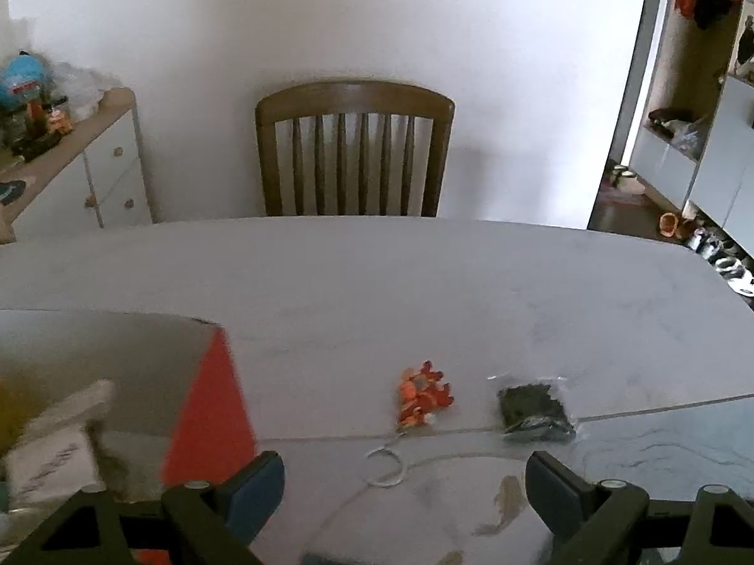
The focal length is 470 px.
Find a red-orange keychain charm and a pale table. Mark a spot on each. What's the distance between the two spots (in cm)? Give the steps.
Red-orange keychain charm: at (425, 396), depth ≈ 33.2 cm
Pale table: at (411, 292), depth ≈ 43.3 cm
Offset across the image ≈ 8.5 cm
Depth offset = 43.3 − 33.2 = 10.1 cm
Distance = √(offset across the image² + depth offset²) = √(8.5² + 10.1²) = 13.2 cm
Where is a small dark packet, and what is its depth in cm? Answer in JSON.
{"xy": [534, 408], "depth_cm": 31.8}
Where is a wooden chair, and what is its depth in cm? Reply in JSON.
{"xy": [356, 96], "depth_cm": 93.8}
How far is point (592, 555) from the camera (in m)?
0.070
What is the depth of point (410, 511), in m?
0.277
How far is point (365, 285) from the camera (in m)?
0.436
